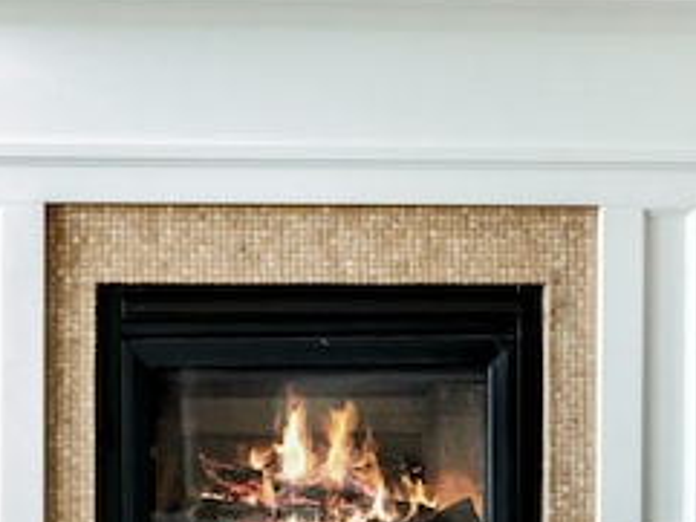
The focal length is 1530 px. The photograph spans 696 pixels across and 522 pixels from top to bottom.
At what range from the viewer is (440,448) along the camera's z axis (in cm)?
294

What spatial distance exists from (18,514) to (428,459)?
2.56 ft

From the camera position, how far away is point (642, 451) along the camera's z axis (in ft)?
9.53

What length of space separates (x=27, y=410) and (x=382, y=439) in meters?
0.68

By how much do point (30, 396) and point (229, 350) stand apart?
1.23 feet

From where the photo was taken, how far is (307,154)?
2775 mm

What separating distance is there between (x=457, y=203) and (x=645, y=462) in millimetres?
609

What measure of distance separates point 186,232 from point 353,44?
18.1 inches

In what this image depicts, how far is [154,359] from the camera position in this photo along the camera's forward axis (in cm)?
281

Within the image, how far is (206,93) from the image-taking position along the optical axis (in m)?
2.77

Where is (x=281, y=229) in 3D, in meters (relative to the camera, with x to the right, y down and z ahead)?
(-0.12, -0.06, 2.81)

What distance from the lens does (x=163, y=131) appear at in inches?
108

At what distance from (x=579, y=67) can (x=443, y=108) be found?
264 millimetres

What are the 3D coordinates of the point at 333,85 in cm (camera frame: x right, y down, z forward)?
(-3, -32, 279)

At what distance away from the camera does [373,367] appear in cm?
288

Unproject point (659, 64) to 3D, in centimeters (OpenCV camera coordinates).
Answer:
(58, -36, 286)

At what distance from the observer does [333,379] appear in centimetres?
290

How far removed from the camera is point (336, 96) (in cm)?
280
